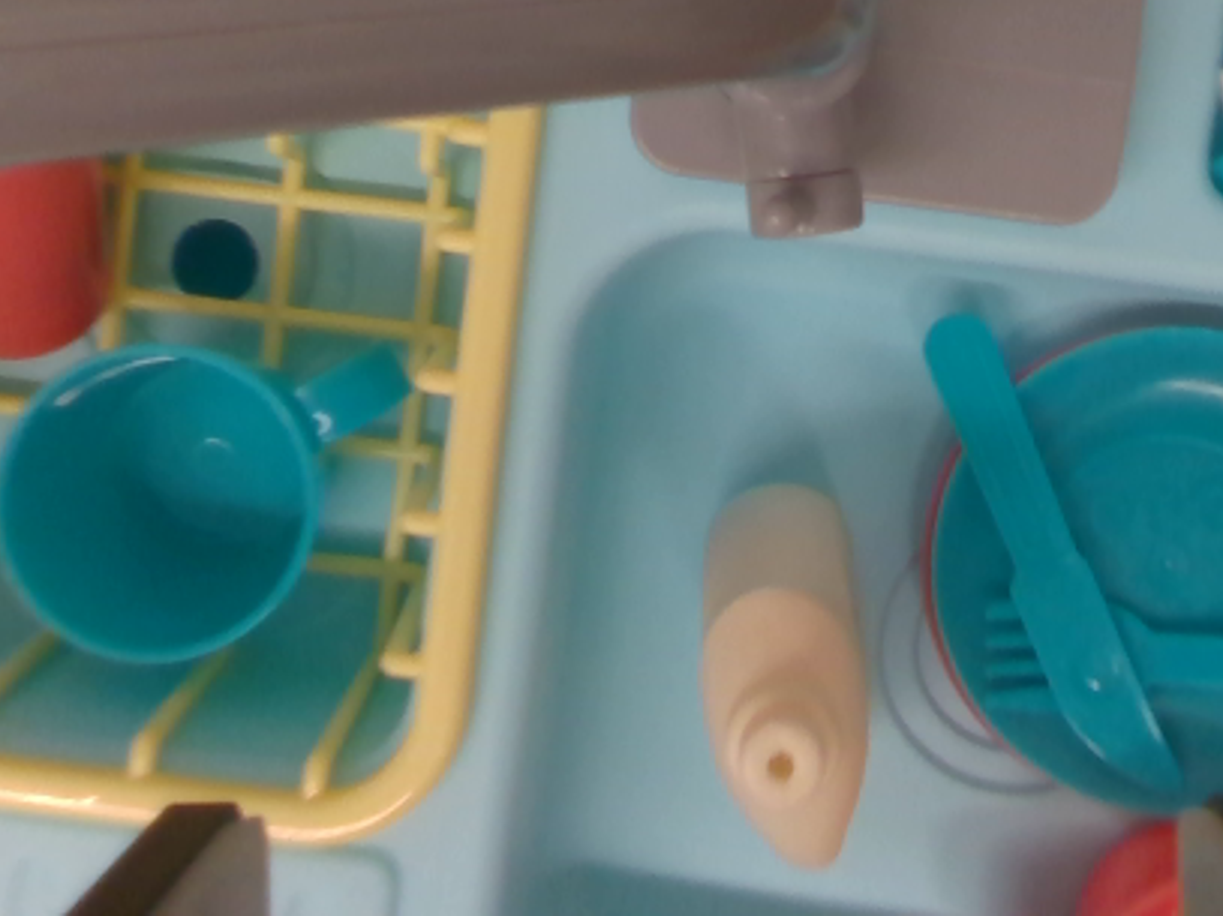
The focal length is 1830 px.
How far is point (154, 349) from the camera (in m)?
0.342
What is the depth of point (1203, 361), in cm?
37.9
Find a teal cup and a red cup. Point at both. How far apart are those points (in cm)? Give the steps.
Teal cup: pixel (157, 488), depth ≈ 38.3 cm
Red cup: pixel (10, 241), depth ≈ 34.2 cm
Offset in the image plane ≈ 5.4 cm
Depth offset = 38.3 - 34.2 = 4.1 cm
Distance = sqrt(offset in the image plane^2 + depth offset^2) = sqrt(5.4^2 + 4.1^2) = 6.8 cm
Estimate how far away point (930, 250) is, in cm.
33.0
